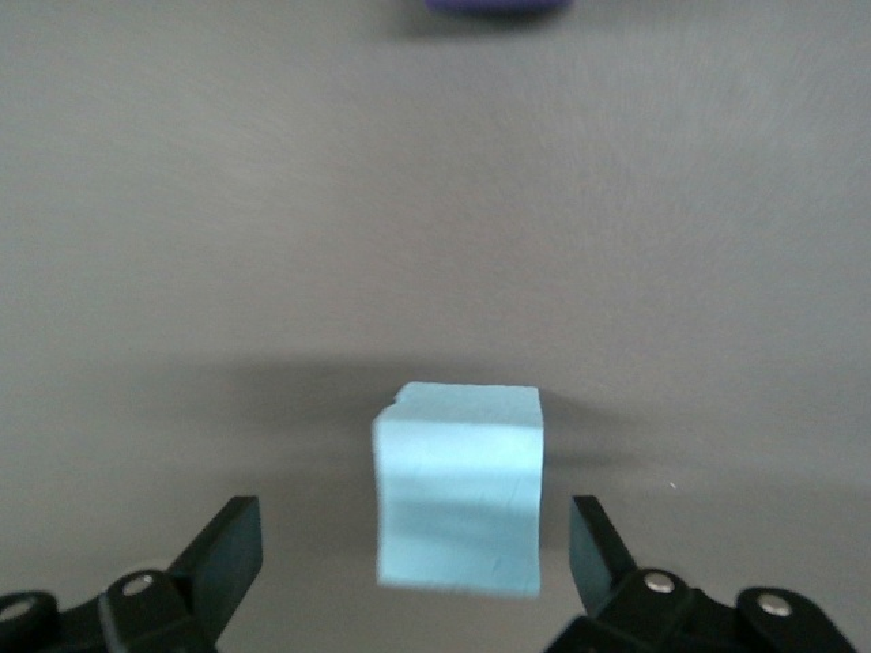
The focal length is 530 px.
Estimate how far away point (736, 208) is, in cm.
21.2
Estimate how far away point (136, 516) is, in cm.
26.8
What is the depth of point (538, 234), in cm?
22.4
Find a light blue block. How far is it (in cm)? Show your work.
Location: (457, 448)
Endpoints: (377, 487), (540, 490)
Size in the image = sqrt((540 - 377)**2 + (490 - 487)**2) = 163 px
Physical size ~ 5.4 cm
Depth = focal length * physical size / size in the image = 530 * 5.4 / 163 = 17.6 cm
